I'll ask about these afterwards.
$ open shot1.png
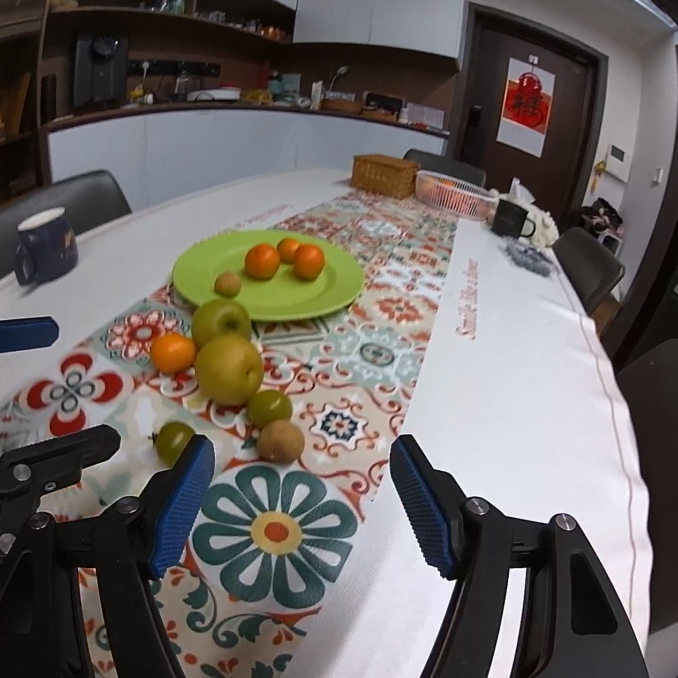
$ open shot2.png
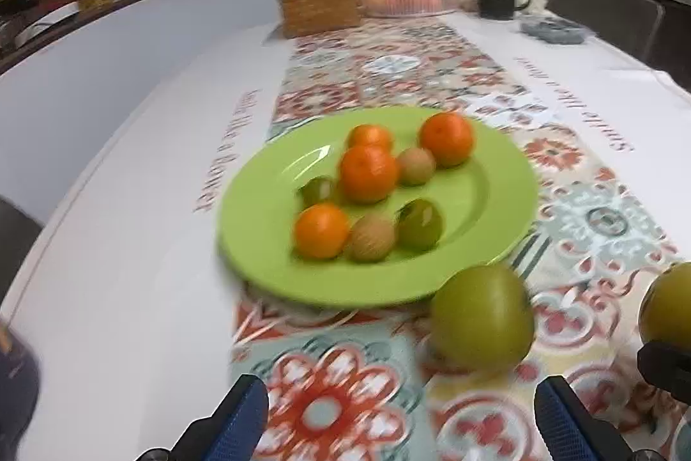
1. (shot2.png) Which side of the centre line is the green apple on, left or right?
right
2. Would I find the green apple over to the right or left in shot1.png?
left
